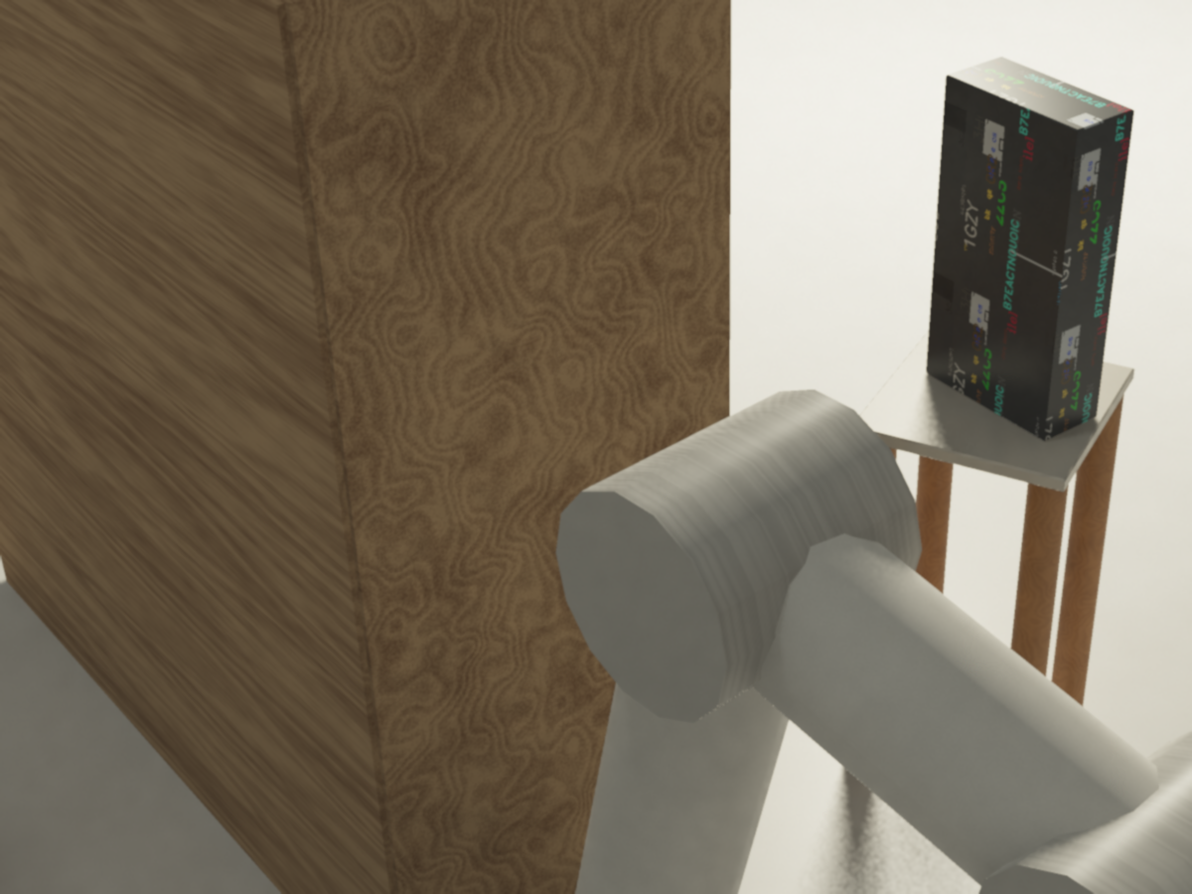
1. Range to the point at (x=980, y=249)?
1012 mm
2. Of the two, the point at (x=151, y=697) and the box at pixel (x=1026, y=242), which is closest to the camera?
the box at pixel (x=1026, y=242)
3. Where along the depth axis is the point at (x=878, y=452), counting from the camera?
674 mm
4. From the camera, how far is the point at (x=977, y=514)?
1389 mm
5. The point at (x=311, y=825) vs the point at (x=646, y=108): is the first one farther from the camera? Answer yes or no.
yes
6. Distance from the box at pixel (x=1026, y=242) to the point at (x=646, y=108)?
244 mm
7. I want to know how far the point at (x=769, y=458) is from the camera.
660 mm
